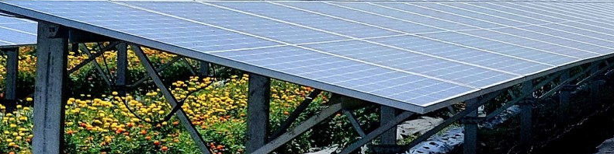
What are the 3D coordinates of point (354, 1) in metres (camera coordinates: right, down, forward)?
(0.57, -0.90, 12.54)

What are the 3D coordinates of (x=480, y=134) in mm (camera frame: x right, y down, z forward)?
(2693, 902, 16258)

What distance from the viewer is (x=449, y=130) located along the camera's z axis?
16.1m

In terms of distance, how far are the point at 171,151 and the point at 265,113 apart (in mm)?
3687

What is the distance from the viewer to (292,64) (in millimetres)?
6373

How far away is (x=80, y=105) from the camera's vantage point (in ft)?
43.9

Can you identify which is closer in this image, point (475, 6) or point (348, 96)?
point (348, 96)

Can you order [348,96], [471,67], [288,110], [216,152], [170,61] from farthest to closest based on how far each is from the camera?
1. [170,61]
2. [288,110]
3. [216,152]
4. [471,67]
5. [348,96]

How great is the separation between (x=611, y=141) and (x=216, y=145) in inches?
227

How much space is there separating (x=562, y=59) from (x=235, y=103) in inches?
247

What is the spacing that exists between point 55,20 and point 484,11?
9.73 meters

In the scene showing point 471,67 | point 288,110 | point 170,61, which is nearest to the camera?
point 471,67

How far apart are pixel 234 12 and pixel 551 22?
6.89m

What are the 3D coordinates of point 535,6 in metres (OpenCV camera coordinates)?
(4.11, -1.27, 18.63)

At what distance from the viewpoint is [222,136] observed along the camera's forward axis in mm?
12158

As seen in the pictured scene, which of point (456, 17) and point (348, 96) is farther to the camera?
point (456, 17)

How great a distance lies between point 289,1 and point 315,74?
511cm

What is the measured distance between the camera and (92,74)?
2065cm

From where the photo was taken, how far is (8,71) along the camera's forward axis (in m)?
14.9

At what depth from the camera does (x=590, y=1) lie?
25074 mm

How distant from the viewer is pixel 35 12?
607cm

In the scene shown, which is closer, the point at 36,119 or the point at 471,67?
the point at 36,119

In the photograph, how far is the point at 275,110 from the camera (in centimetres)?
1445
